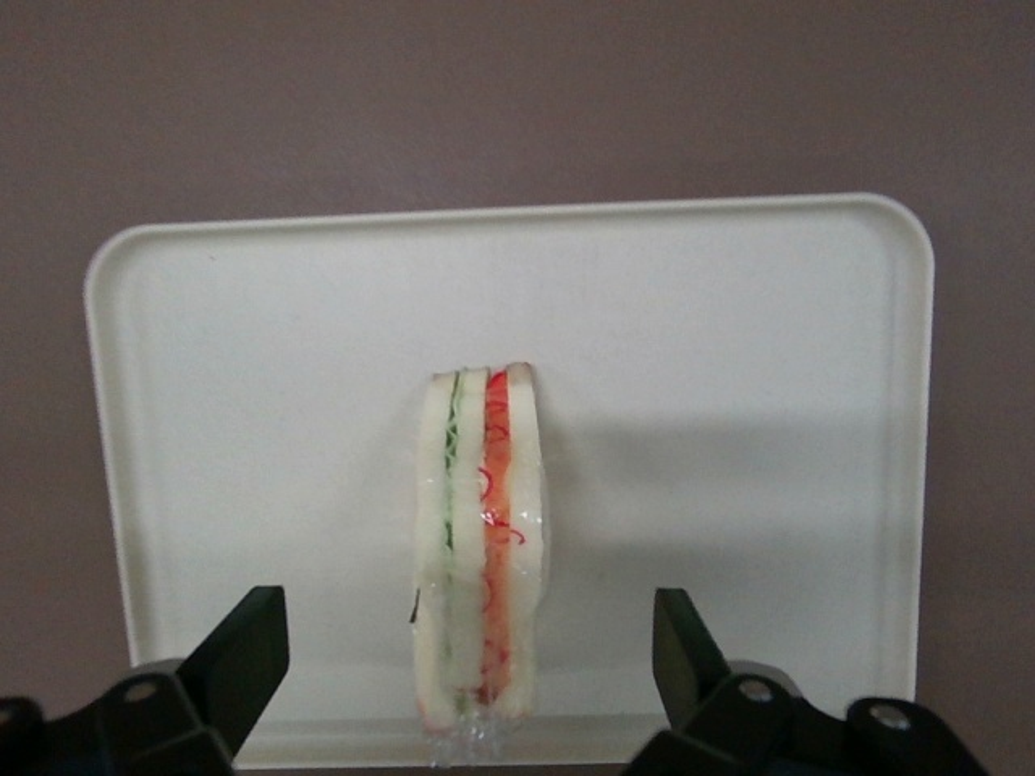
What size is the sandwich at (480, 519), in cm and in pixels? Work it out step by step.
Actual size ≈ 14.5 cm
Edges: (475, 717), (485, 368)
Apparent size = √((485 - 475)² + (717 - 368)²) = 349 px
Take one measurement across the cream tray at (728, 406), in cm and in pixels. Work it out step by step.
Actual size ≈ 38.8 cm
Edges: (112, 506), (924, 469)
Apparent size = √((924 - 112)² + (506 - 469)²) = 813 px
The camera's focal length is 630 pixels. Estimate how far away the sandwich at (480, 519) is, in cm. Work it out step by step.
Distance = focal length × actual size / apparent size = 630 × 14.5 / 349 = 26.2 cm
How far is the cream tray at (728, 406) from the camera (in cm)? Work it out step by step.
Distance = focal length × actual size / apparent size = 630 × 38.8 / 813 = 30.1 cm
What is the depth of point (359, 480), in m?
0.30
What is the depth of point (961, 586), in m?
0.30
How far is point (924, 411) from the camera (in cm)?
28.7
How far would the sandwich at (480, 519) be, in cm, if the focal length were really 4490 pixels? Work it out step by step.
Distance = focal length × actual size / apparent size = 4490 × 14.5 / 349 = 186.5 cm
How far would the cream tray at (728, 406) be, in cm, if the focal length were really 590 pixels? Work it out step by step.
Distance = focal length × actual size / apparent size = 590 × 38.8 / 813 = 28.2 cm
